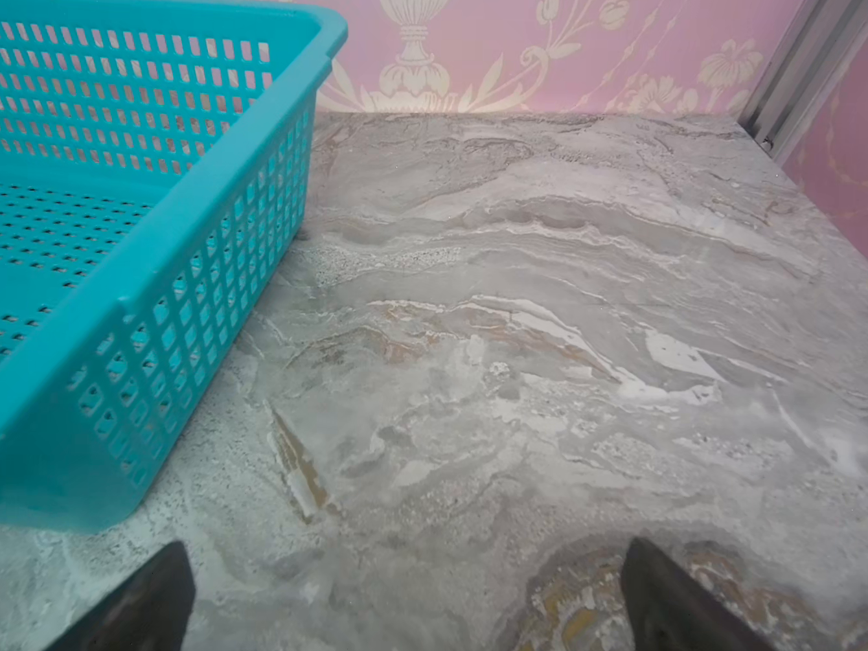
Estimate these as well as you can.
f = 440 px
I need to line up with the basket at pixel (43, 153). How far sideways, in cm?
It's 26.4 cm to the left.
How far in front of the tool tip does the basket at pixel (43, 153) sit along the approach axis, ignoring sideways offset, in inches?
10.6 in.
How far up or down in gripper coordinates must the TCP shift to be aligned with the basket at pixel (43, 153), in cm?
It's 4.6 cm up.
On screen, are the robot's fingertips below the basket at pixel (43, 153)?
Yes.
